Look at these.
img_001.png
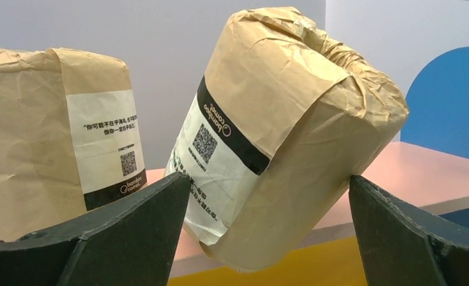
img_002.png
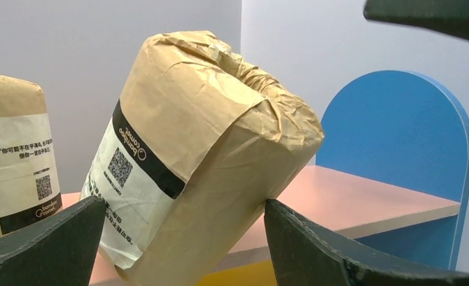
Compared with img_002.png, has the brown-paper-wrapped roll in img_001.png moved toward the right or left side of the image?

right

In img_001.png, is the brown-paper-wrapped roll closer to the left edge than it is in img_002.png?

no

